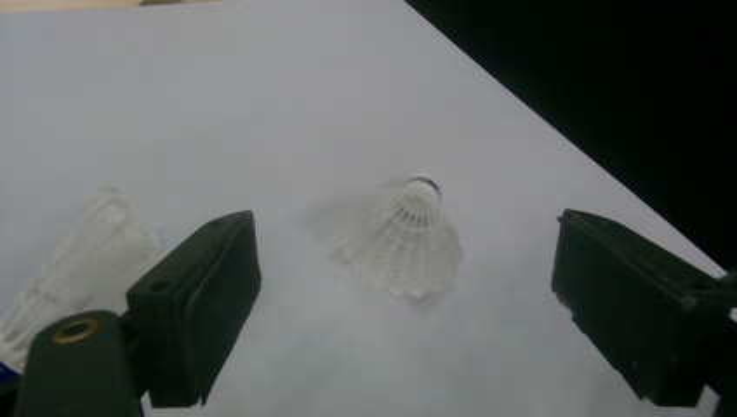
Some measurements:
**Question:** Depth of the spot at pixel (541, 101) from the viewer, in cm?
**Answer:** 46.5 cm from the camera.

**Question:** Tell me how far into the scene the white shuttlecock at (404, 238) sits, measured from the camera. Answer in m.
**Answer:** Maybe 0.238 m.

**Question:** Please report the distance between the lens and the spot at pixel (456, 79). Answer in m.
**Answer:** Roughly 0.381 m.

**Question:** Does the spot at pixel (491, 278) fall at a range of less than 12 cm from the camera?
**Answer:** no

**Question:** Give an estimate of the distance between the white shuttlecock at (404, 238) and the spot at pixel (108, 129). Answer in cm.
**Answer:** Just about 18.3 cm.

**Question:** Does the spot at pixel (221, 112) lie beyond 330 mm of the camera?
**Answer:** no

